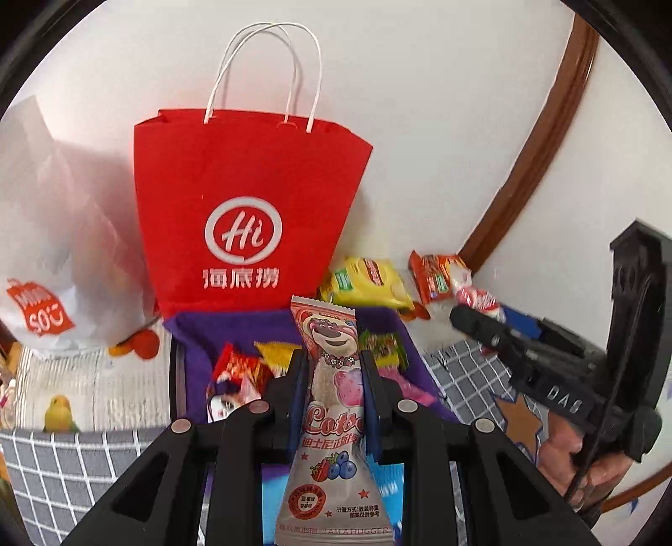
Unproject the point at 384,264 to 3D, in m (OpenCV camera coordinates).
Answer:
(0.106, -0.054, 0.497)

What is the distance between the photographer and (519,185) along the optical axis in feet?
1.47

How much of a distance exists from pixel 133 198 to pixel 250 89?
0.20 metres

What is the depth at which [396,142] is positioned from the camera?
344 millimetres

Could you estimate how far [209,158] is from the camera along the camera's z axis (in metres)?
0.18

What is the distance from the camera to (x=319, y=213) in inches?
10.62

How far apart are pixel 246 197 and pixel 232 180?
24 mm

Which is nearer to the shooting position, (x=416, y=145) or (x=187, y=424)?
(x=187, y=424)

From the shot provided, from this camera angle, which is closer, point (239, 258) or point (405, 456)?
point (405, 456)

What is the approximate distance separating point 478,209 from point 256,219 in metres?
0.53

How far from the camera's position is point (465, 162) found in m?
0.41

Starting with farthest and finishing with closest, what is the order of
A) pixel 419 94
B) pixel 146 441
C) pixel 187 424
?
pixel 419 94 > pixel 146 441 > pixel 187 424

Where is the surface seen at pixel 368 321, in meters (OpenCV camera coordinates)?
(0.060, 0.048, 0.408)

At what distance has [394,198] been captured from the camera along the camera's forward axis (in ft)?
1.43

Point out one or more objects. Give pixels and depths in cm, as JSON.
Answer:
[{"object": "bear packet", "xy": [332, 403], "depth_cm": 8.7}, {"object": "red bag", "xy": [252, 202], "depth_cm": 23.5}, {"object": "purple tray", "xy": [235, 332], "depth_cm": 32.7}]

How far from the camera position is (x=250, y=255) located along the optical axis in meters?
0.28

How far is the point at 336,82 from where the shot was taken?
24.5 centimetres
